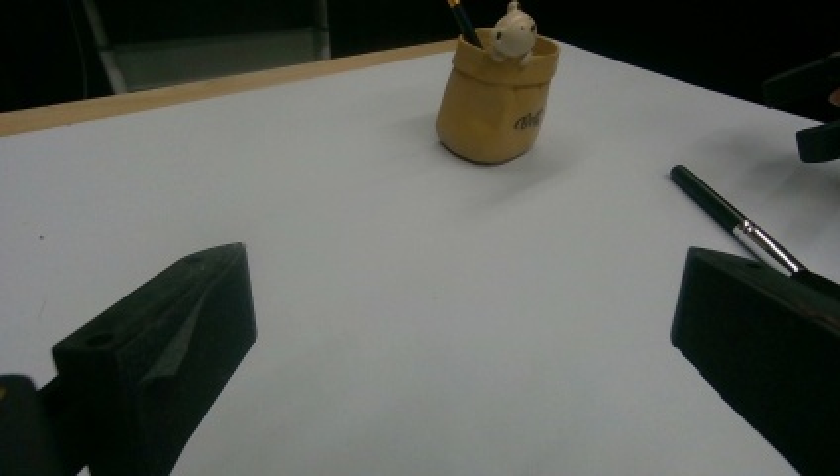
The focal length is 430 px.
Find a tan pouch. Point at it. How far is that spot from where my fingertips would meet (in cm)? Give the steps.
Where the fingertips would meet: at (457, 267), depth ~ 11.4 cm
Tan pouch: at (492, 114), depth ~ 29.8 cm
Forward = object depth - fingertip depth = 29.8 - 11.4 = 18.4 cm
Right of the fingertips ~ 4.0 cm
Down from the fingertips ~ -9.4 cm
Total distance = sqrt(forward**2 + right**2 + down**2) = sqrt(18.4**2 + 4.0**2 + (-9.4)**2) = 21.0 cm
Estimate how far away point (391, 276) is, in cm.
22.4
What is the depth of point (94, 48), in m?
1.32
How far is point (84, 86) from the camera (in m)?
1.41
